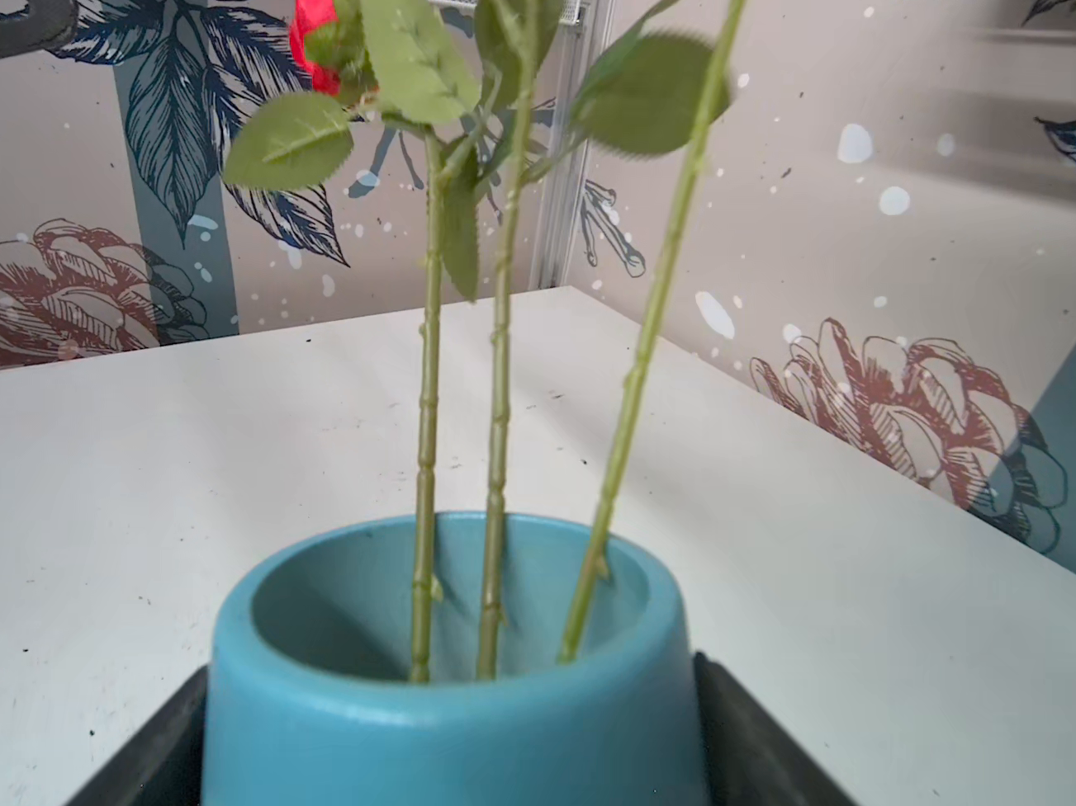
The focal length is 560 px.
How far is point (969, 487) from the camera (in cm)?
47.0
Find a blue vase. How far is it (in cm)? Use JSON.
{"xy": [329, 727], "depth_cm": 5.7}
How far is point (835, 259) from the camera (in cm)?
53.9
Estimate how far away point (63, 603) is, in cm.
31.5
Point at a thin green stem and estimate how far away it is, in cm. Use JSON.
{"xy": [433, 284], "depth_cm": 13.0}
